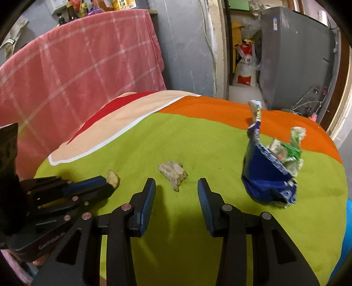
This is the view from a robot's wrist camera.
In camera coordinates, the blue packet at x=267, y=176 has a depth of 3.4 inches.
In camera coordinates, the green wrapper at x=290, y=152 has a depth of 3.7 inches.
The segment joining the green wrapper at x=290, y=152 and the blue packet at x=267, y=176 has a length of 1.7 inches.
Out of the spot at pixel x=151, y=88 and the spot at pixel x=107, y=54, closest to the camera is the spot at pixel x=107, y=54.
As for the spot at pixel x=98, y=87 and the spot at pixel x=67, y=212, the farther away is the spot at pixel x=98, y=87.
